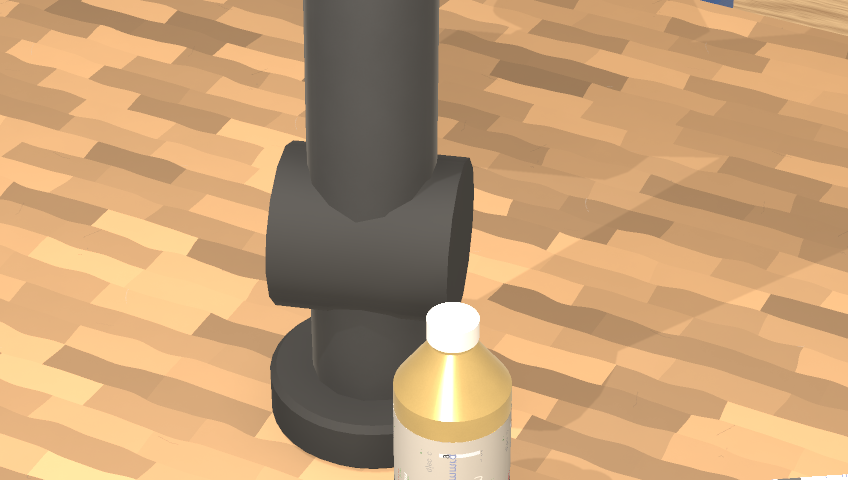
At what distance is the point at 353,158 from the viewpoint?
54.14 inches

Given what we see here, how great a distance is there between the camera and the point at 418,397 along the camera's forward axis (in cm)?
135.3

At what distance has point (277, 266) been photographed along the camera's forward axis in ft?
4.632

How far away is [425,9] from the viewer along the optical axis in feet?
4.397

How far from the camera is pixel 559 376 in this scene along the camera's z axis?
154.9 cm

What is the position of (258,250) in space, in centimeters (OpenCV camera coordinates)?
(-11.5, 0.7, 166.0)

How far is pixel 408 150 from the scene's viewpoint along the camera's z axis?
1379 millimetres

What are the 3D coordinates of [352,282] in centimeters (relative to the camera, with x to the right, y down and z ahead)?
(-4.2, 2.5, 140.8)

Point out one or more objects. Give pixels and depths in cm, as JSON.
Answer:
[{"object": "bottle", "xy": [452, 404], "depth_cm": 134.7}]

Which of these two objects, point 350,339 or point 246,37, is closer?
point 350,339

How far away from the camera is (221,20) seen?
1908mm

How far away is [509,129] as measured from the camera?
5.843 ft

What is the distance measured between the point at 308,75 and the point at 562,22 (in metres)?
0.564

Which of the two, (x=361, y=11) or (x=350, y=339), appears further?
(x=350, y=339)

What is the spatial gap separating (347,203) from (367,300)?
63 mm

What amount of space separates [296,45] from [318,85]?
0.517m

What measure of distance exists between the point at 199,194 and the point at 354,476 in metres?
0.323

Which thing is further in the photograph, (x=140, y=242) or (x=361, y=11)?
(x=140, y=242)
